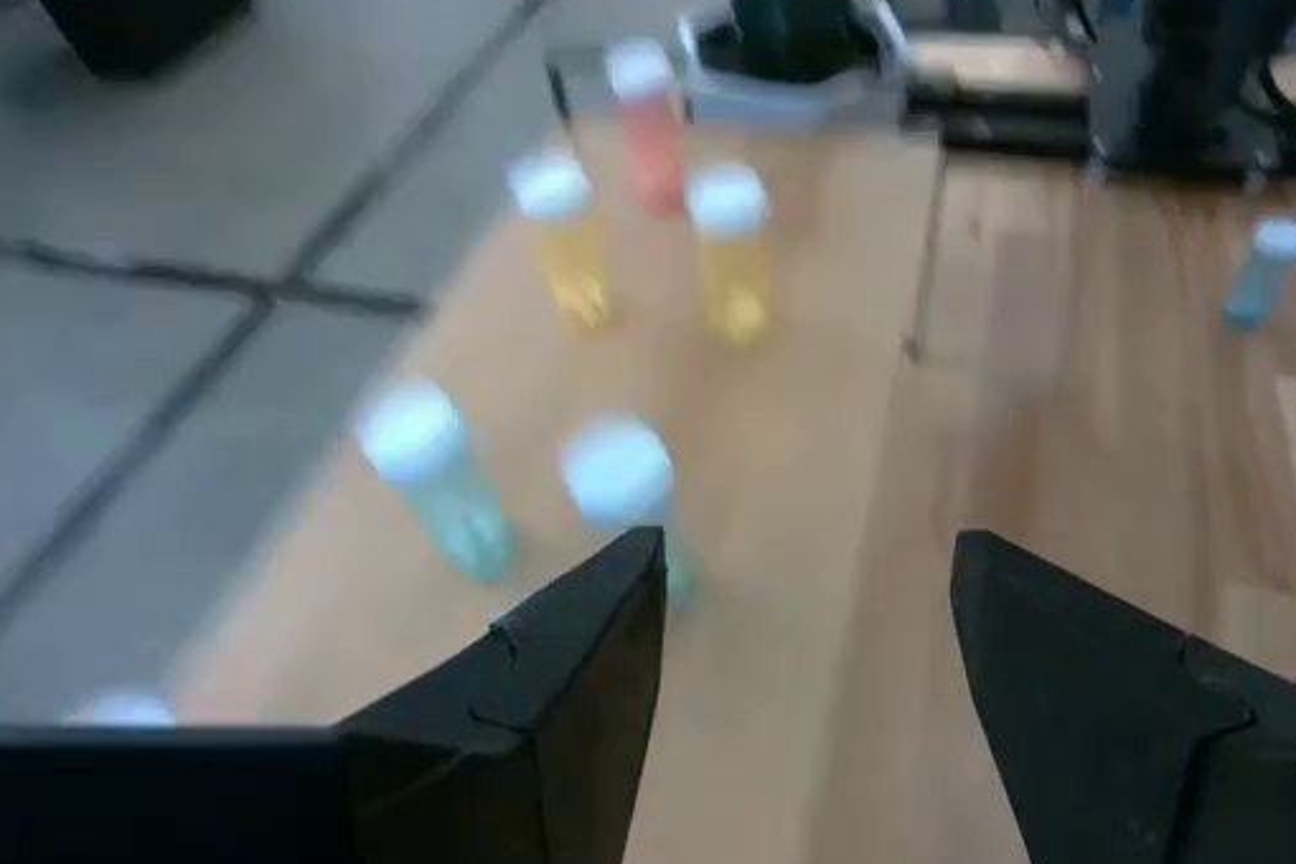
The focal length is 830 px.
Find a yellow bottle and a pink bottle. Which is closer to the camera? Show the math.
Yellow bottle: pixel (725, 186), depth ≈ 28.1 cm
Pink bottle: pixel (634, 62), depth ≈ 34.0 cm
Comparison: 28.1 < 34.0
Closer: yellow bottle
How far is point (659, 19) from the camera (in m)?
2.633
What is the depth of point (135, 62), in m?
2.570
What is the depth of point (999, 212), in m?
0.587
